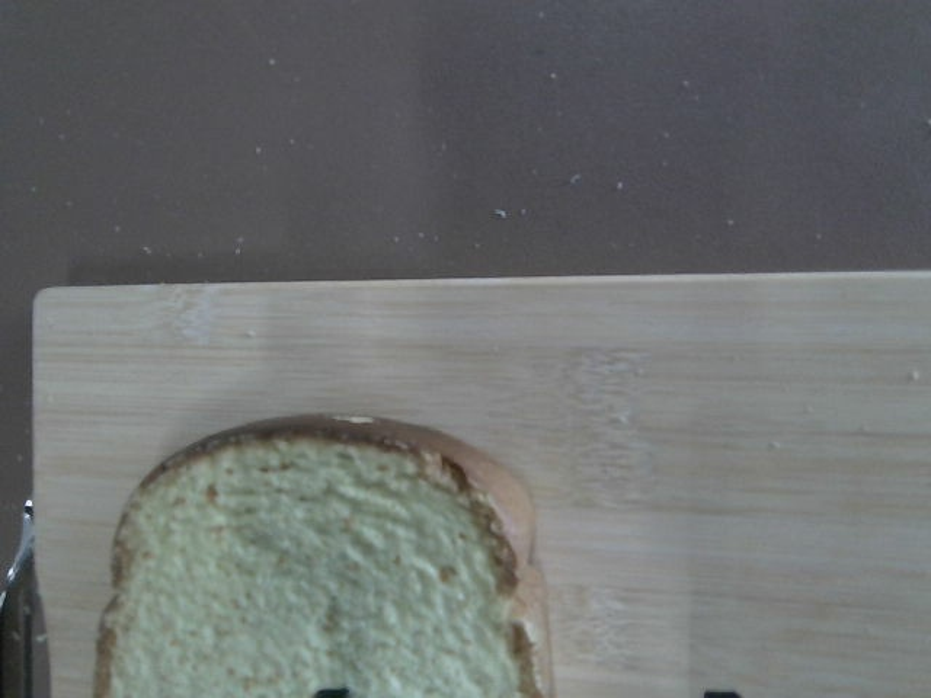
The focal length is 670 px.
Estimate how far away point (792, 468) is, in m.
0.153
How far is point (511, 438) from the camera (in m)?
0.166
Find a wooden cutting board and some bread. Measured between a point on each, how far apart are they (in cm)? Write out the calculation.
Wooden cutting board: pixel (716, 436), depth ≈ 15.6 cm
Bread: pixel (301, 556), depth ≈ 15.9 cm
Gap across the image ≈ 10.1 cm
Depth gap = 15.9 - 15.6 = 0.3 cm
Total distance = √(gap across the image² + depth gap²) = √(10.1² + 0.3²) = 10.1 cm
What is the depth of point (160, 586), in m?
0.166
